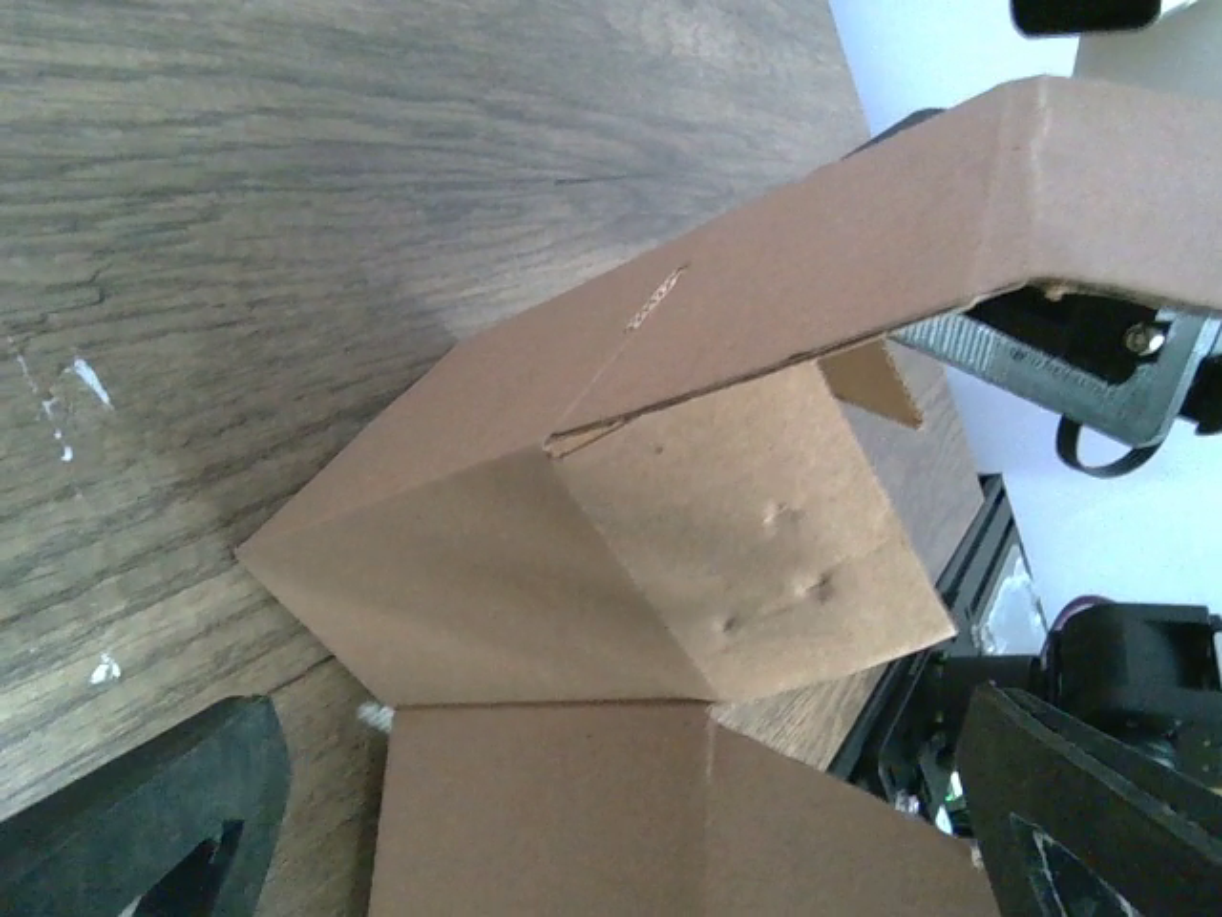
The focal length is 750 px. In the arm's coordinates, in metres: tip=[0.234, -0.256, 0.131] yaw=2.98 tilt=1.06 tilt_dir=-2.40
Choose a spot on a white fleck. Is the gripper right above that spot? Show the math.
White fleck: pixel (107, 669)
Where the gripper would land: (231, 728)
Error right in the image ≈ -0.028 m
Error up in the image ≈ 0.013 m
Image right, in the arm's axes = (cos(yaw), sin(yaw)) = (cos(2.98), sin(2.98)) = (-0.987, 0.161)
Image up, in the arm's axes = (-sin(yaw), cos(yaw)) = (-0.161, -0.987)
Move = error right × image right + error up × image up = -0.028 × (-0.987, 0.161) + 0.013 × (-0.161, -0.987) = (0.026, -0.017) m
New position = tip + move = (0.234, -0.256) + (0.026, -0.017) = (0.260, -0.273) m
Distance to move = √(0.026² + (-0.017)²) = 0.031 m
Lined up (within 0.02 m)? 0.031 ≥ 0.02, so no
